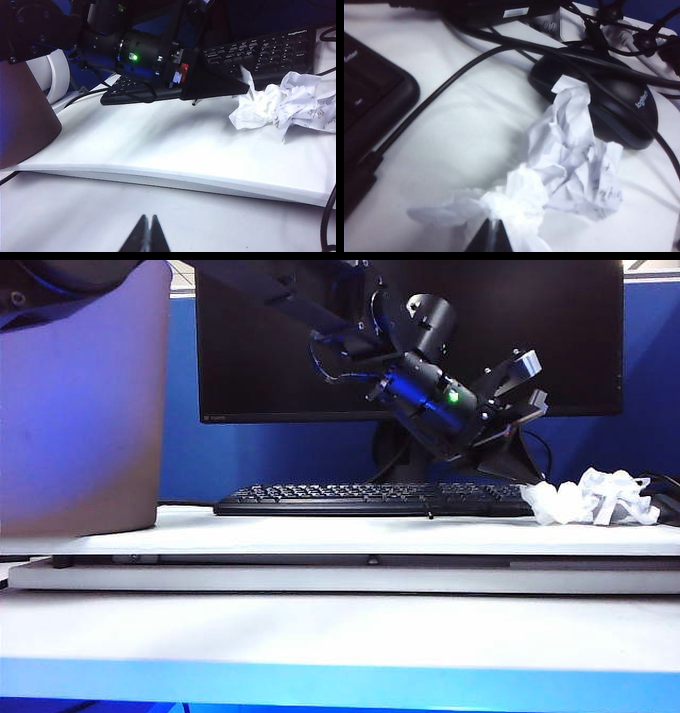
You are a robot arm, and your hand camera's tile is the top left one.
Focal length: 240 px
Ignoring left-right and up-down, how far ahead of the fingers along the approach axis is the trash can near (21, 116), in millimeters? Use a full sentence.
To be level with the trash can near (21, 116), the gripper must still advance 311 mm.
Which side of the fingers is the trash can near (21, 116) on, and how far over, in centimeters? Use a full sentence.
The left/right displacement of the trash can near (21, 116) relative to the tool tip is 26.9 cm to the left.
